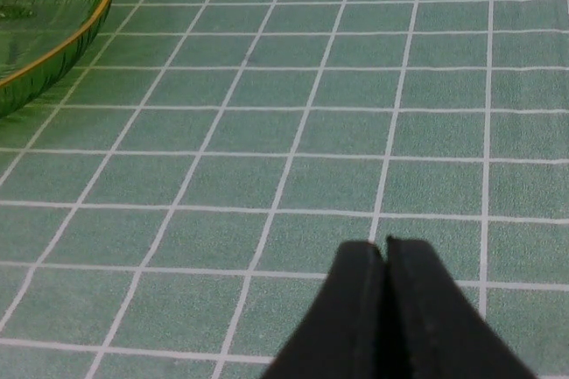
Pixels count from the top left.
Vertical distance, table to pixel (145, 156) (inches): 0
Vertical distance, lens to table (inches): 10
